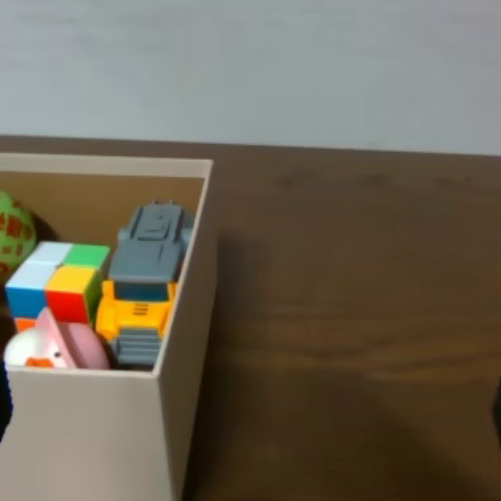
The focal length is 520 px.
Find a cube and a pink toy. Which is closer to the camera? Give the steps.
Cube: at (72, 286), depth: about 30.1 cm
Pink toy: at (58, 343), depth: about 25.9 cm
Comparison: 25.9 < 30.1
Closer: pink toy
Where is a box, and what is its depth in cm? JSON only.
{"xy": [94, 445], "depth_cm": 19.9}
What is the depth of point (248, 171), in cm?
55.7
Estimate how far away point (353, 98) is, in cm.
57.4
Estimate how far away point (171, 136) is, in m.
0.613
